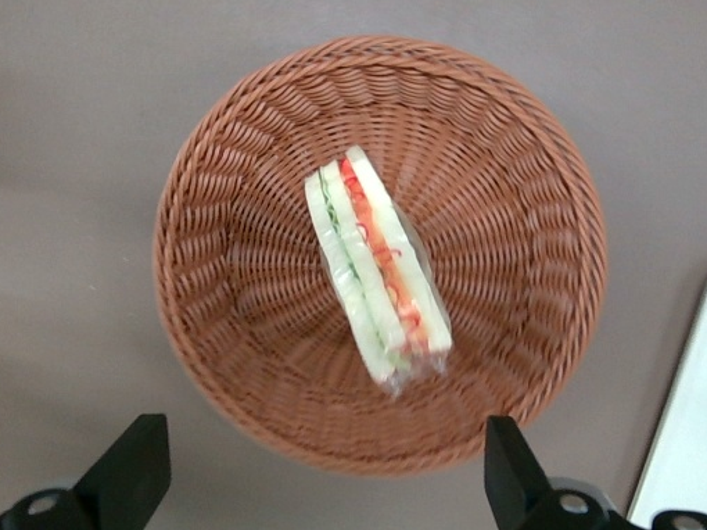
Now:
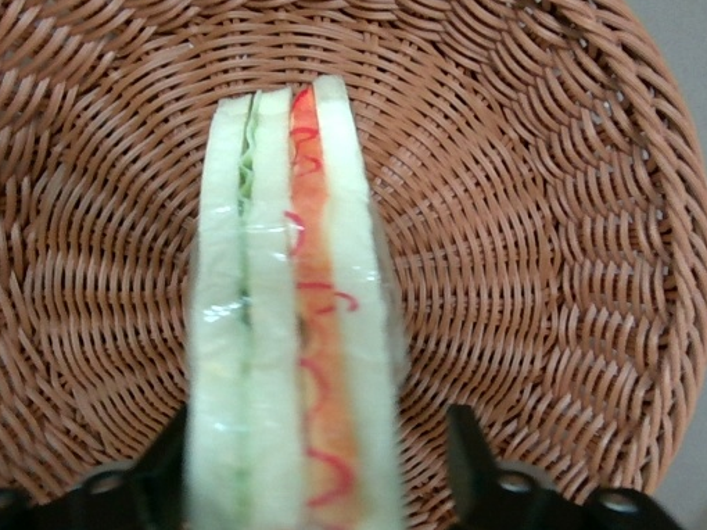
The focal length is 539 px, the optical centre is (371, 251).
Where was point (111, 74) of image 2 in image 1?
[255, 165]
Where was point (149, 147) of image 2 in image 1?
[287, 191]
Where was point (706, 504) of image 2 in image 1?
[674, 291]
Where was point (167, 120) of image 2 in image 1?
[291, 173]
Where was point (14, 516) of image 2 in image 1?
on the gripper
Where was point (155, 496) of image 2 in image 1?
on the gripper
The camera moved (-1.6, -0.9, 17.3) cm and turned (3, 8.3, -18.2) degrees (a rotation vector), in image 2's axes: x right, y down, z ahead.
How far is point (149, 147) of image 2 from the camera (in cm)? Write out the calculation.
Same point in image 1: (287, 191)
Lens distortion: small
Corrected for the turn = (287, 191) rotated by (-3, -8.3, 18.2) degrees = (226, 181)
Disparity in x = 226 - 149 = 77 px
Pixels from centre = 226 - 371 = -145 px
Depth = (focal length · move right - pixels from centre · move ahead) / disparity = (539 · (-1.6) - (-145) · 17.3) / 77 = (-862.4 - (-2508.5)) / 77 = 1646.1 / 77 = 21.4 cm
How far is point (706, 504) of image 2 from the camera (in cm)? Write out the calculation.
Same point in image 1: (674, 291)
Lens distortion: small
Corrected for the turn = (674, 291) rotated by (-3, -8.3, 18.2) degrees = (552, 392)
Disparity in x = 552 - 706 = -154 px
Pixels from centre = 552 - 371 = 181 px
Depth = (focal length · move right - pixels from centre · move ahead) / disparity = (539 · (-1.6) - 181 · 17.3) / (-154) = (-862.4 - 3131.3) / (-154) = -3993.7 / (-154) = 25.9 cm
